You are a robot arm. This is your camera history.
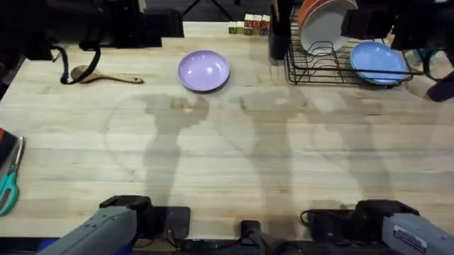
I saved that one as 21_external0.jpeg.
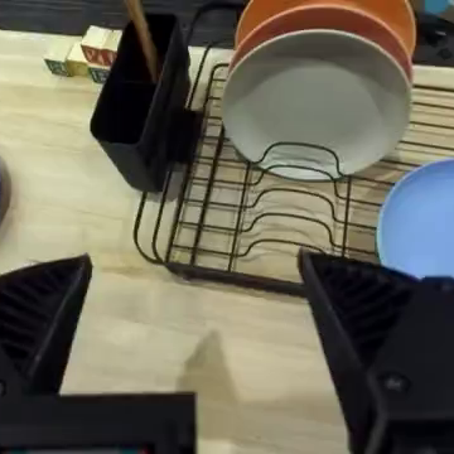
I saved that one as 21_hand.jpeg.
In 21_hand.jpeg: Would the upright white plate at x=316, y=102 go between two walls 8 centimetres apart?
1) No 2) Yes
1)
